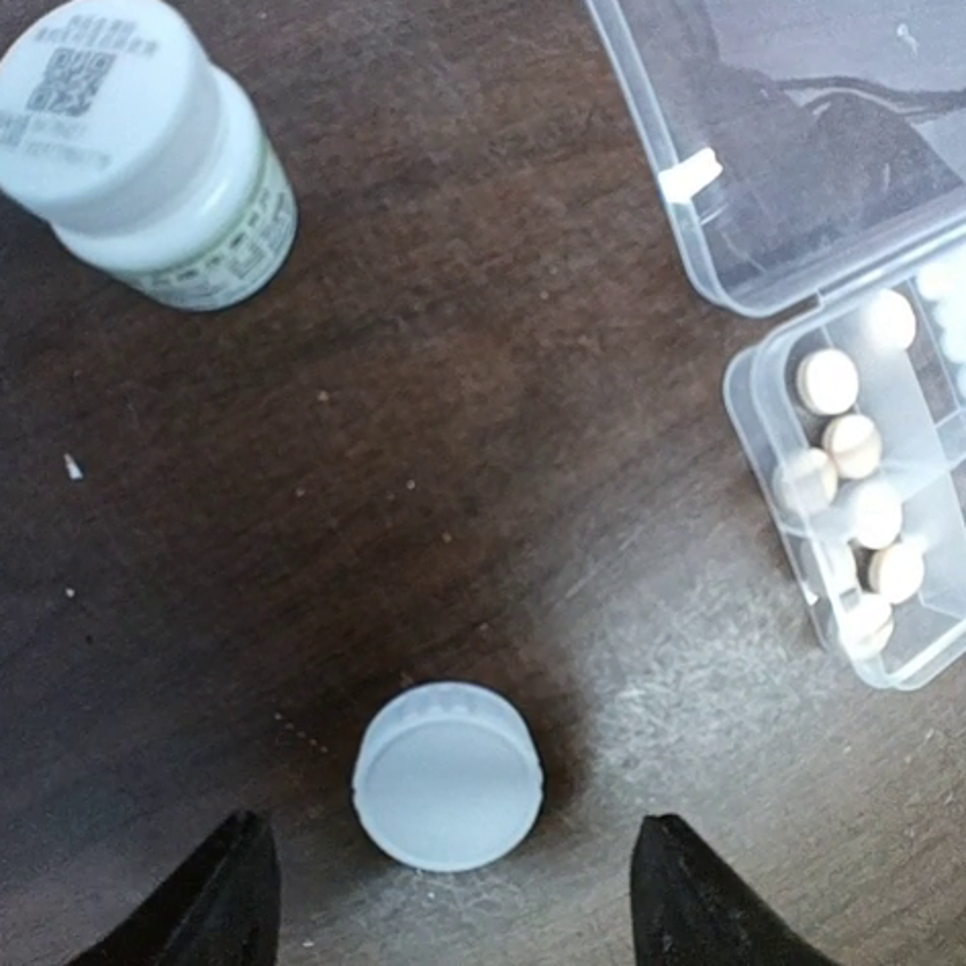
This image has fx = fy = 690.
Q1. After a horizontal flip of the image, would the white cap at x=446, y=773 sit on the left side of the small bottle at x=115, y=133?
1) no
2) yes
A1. 2

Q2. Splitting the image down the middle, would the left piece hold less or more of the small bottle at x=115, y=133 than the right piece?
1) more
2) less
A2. 1

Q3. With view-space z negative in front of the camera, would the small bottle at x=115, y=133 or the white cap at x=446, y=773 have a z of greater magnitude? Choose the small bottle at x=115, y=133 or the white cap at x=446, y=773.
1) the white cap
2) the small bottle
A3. 1

